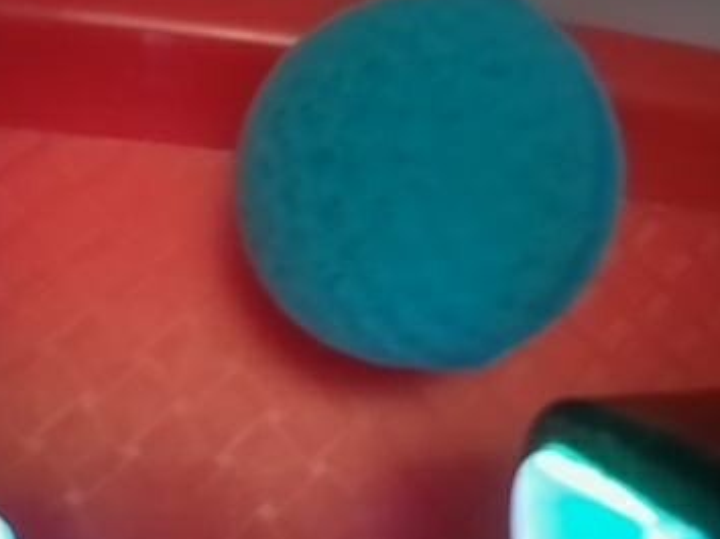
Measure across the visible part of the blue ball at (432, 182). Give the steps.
Actual size ≈ 3.5 cm
Opposite edges: (321, 29), (540, 330)
Size in the image = √((540 − 321)² + (330 − 29)²) = 372 px
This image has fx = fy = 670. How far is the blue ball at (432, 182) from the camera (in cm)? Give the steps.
Depth = focal length × actual size ÷ size in the image = 670 × 3.5 ÷ 372 = 6.3 cm
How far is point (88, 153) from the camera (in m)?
0.091
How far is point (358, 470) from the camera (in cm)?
8.3
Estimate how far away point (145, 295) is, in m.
0.087
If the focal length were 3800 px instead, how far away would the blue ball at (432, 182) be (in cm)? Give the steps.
Depth = focal length × actual size ÷ size in the image = 3800 × 3.5 ÷ 372 = 35.8 cm
